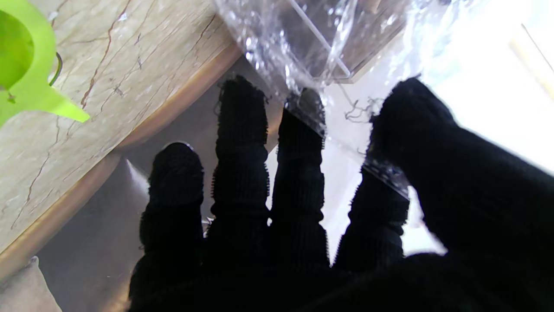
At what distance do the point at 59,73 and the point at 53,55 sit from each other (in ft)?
0.264

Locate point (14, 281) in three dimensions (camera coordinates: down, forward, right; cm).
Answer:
(20.9, 38.3, -43.8)

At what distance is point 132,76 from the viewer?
11.29 inches

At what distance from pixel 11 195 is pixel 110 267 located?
8.42 inches

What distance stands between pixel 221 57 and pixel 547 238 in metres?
0.543

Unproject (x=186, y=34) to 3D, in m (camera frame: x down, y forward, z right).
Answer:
(-0.162, 0.316, -0.121)

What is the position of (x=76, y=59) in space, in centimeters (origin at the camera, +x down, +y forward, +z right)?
(-7.7, 18.6, -16.0)

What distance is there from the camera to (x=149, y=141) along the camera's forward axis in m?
0.457

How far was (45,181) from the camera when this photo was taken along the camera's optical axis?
1.062ft

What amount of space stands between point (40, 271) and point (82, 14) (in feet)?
1.546

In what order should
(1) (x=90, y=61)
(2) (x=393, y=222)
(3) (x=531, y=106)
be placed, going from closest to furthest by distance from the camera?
(2) (x=393, y=222), (1) (x=90, y=61), (3) (x=531, y=106)

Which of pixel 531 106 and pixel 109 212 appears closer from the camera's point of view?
pixel 109 212

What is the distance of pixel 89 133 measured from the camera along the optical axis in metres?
0.316

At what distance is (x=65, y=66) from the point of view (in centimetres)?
18.2

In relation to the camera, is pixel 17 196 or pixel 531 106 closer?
pixel 17 196

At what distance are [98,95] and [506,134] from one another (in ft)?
3.531

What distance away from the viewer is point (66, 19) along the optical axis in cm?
14.9

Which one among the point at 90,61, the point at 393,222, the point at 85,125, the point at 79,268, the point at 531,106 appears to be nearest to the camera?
the point at 393,222

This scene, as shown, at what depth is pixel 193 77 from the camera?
48.5 cm

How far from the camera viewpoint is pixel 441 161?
62 millimetres

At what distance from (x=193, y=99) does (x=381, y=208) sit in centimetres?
45.9

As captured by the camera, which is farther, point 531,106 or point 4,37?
point 531,106

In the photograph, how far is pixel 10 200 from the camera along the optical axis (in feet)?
0.927
